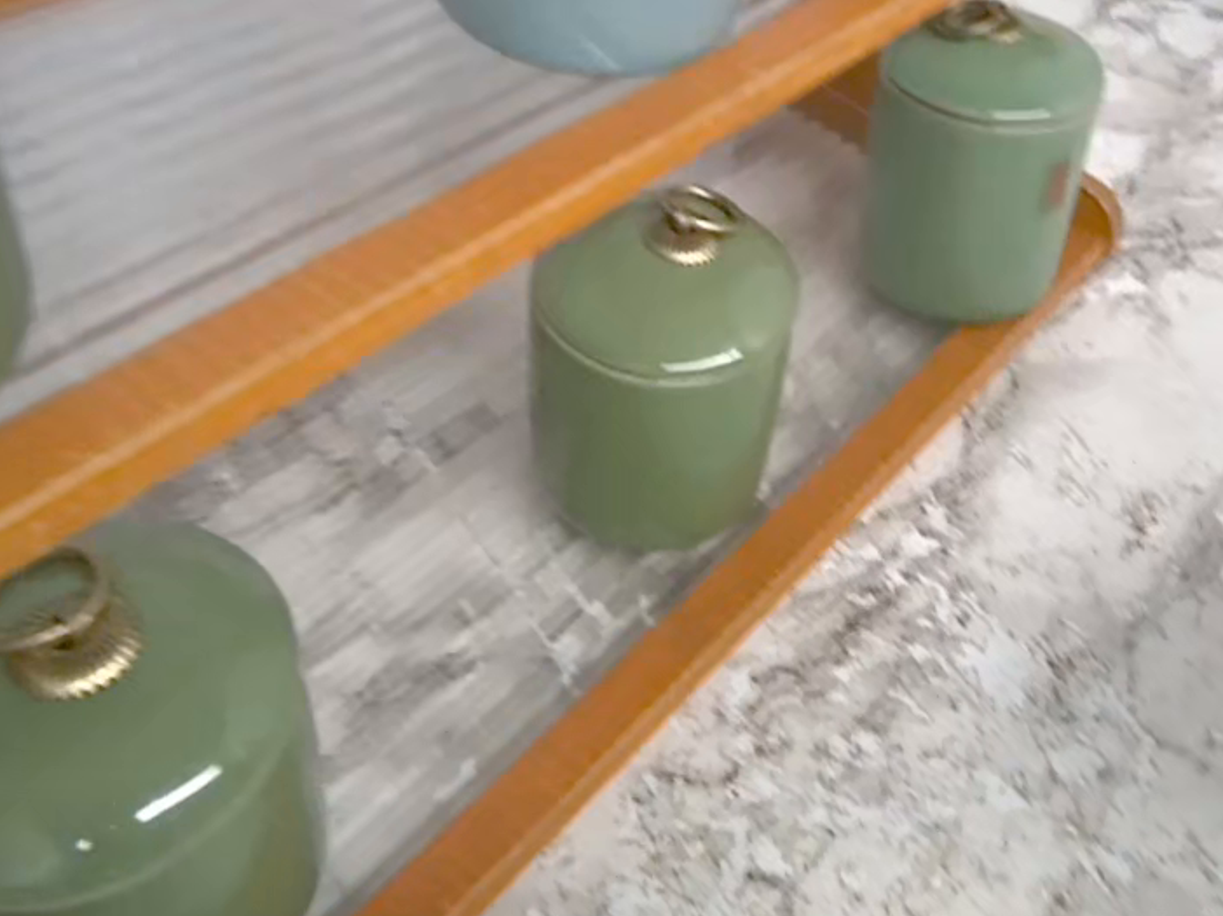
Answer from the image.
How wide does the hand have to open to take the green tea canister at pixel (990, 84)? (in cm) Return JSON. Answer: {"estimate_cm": 7.4}
